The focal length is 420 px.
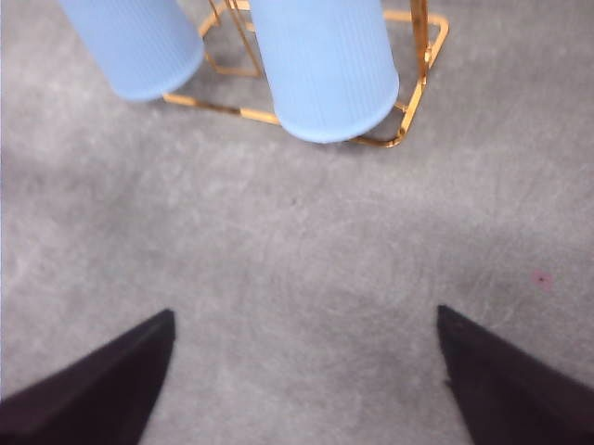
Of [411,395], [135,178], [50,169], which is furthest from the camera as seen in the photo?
[50,169]

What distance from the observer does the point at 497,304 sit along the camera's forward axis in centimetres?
23.0

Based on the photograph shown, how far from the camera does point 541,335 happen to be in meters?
0.22

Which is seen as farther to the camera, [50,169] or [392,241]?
[50,169]

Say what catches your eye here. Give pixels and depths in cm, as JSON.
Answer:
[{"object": "rack", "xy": [422, 82], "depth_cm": 31.0}]

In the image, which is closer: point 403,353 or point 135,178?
point 403,353

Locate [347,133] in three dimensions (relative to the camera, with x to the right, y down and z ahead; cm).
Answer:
(2.6, -5.3, 25.6)

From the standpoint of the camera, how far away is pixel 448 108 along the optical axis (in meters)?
0.30

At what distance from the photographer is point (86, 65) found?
444mm

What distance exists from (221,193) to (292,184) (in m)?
0.06

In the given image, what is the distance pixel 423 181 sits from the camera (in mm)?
277

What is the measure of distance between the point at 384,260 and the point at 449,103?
129 millimetres

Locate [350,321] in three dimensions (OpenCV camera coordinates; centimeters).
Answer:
(2.7, 5.9, 24.6)

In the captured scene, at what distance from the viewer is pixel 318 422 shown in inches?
8.87

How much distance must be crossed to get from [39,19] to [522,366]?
2.091 feet

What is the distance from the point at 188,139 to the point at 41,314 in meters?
0.17

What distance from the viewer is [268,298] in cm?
26.6

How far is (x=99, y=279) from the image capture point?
1.009 feet
